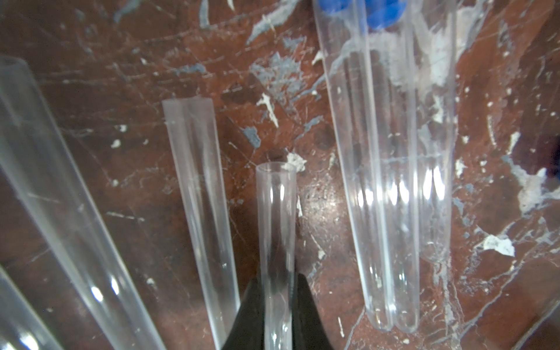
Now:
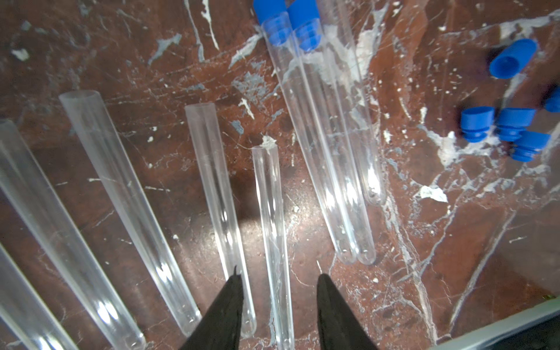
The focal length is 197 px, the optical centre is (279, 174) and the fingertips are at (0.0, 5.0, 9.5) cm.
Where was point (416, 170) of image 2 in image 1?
[486, 215]
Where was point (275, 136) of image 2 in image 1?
[306, 154]
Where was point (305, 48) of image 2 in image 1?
[374, 24]
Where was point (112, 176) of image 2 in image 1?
[54, 194]
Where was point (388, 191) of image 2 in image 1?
[445, 239]
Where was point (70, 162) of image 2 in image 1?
out of view
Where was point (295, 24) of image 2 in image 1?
out of view
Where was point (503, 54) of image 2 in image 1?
out of view
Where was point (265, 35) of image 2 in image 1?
out of view
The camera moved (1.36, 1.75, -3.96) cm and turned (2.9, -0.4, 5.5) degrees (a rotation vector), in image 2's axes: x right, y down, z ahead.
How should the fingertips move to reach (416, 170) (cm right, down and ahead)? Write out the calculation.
Match in image 1: (486, 215)
Lens distortion: small
Without the rotation = (486, 215) rotated by (-2.9, 0.4, -5.5) degrees = (494, 205)
Shift in x = 494 - 416 = 78 px
Pixels from centre = 494 - 279 = 215 px
Depth = (focal length × move right - pixels from centre × move ahead) / shift = (197 × 1.36 - 215 × (-3.96)) / 78 = (267.92 - (-851.4)) / 78 = 1119.32 / 78 = 14.4 cm
Right of the camera = (x - centre x) × depth / focal length = (416 - 279) × 14.4 / 197 = 10.0 cm
Down from the camera = (y - centre y) × depth / focal length = (170 - 174) × 14.4 / 197 = -0.3 cm
Offset = (right, down, depth) - fingertips = (10.0, -0.3, 14.4) - (0.0, 5.0, 9.5) = (10.0, -5.3, 4.9) cm
Would the fingertips close on that exact spot? no
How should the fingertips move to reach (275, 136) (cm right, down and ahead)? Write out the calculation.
Match in image 1: (306, 154)
Lens distortion: small
Without the rotation = (306, 154) rotated by (-2.9, 0.4, -5.5) degrees = (306, 161)
Shift in x = 306 - 275 = 31 px
Pixels from centre = 306 - 279 = 27 px
Depth = (focal length × move right - pixels from centre × move ahead) / shift = (197 × 1.36 - 27 × (-3.96)) / 31 = (267.92 - (-106.92)) / 31 = 374.84 / 31 = 12.1 cm
Right of the camera = (x - centre x) × depth / focal length = (275 - 279) × 12.1 / 197 = -0.2 cm
Down from the camera = (y - centre y) × depth / focal length = (136 - 174) × 12.1 / 197 = -2.3 cm
Offset = (right, down, depth) - fingertips = (-0.2, -2.3, 12.1) - (0.0, 5.0, 9.5) = (-0.2, -7.3, 2.6) cm
Would the fingertips close on that exact spot? no
